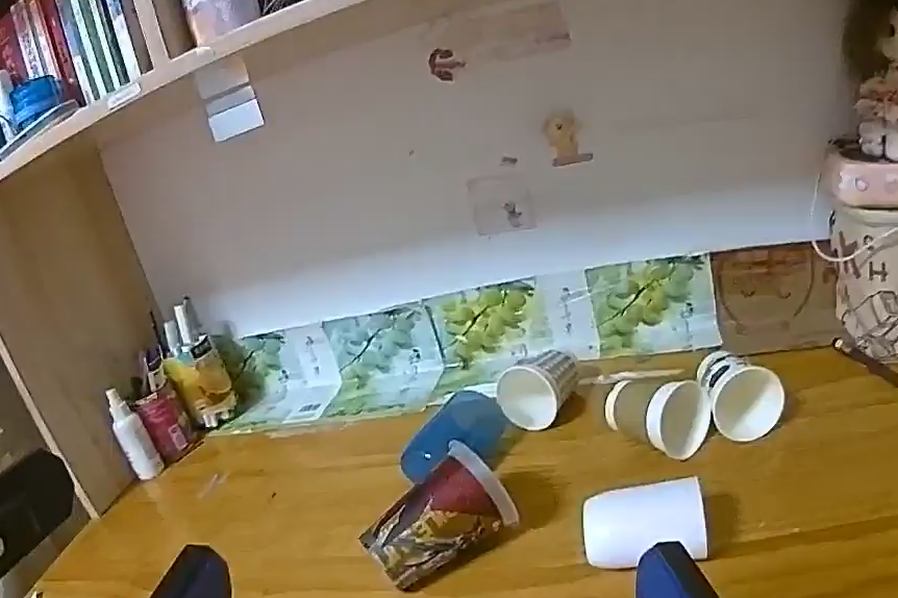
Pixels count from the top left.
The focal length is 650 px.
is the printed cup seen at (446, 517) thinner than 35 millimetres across Nope
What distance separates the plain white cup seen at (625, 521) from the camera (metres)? 0.442 metres
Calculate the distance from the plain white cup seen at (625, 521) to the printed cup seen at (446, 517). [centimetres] 13.5 centimetres
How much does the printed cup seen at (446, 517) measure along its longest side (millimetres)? 112 millimetres
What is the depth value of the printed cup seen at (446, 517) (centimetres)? 48.4 centimetres
